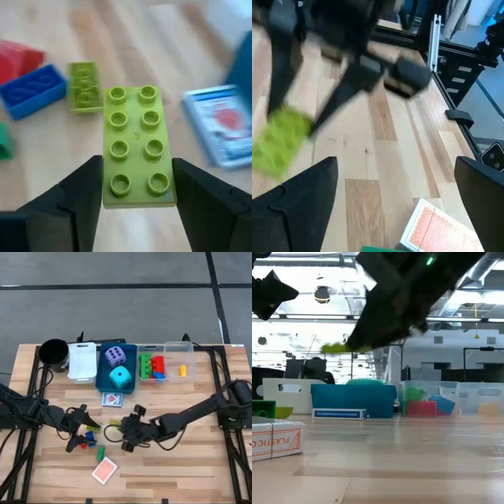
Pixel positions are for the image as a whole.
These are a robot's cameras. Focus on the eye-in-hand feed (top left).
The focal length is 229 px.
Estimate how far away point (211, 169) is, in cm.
22.8
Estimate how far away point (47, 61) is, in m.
0.276
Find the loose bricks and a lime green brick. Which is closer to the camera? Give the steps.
Loose bricks: at (25, 88), depth ≈ 23.0 cm
Lime green brick: at (136, 145), depth ≈ 11.1 cm
Comparison: 11.1 < 23.0
Closer: lime green brick
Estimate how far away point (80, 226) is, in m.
0.066
